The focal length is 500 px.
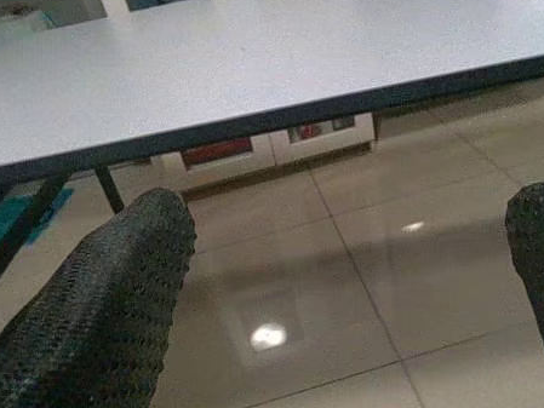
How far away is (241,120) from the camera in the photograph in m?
0.40

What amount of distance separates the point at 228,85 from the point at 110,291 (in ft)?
1.35

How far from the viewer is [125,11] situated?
1313mm

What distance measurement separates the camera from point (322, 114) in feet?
1.29

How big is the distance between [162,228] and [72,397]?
3.4 centimetres

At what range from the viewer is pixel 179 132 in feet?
1.32

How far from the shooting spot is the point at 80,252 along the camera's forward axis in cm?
7.6

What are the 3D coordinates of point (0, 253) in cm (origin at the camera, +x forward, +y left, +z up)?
(78.2, 41.0, -7.3)

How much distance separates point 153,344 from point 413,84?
0.34 meters

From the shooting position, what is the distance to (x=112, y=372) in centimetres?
6.9

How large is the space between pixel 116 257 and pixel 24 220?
825 mm

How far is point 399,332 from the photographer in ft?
3.38

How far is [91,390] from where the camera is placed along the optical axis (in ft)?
0.21

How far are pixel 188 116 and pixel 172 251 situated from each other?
1.104 ft

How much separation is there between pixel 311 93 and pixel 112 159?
0.17 metres

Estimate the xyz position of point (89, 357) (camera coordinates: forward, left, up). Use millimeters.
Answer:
(64, 22, -19)

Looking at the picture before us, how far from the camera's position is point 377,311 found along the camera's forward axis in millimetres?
1084

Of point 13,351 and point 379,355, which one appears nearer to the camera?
point 13,351

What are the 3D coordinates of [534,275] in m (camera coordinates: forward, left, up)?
(0.087, -0.048, -0.013)
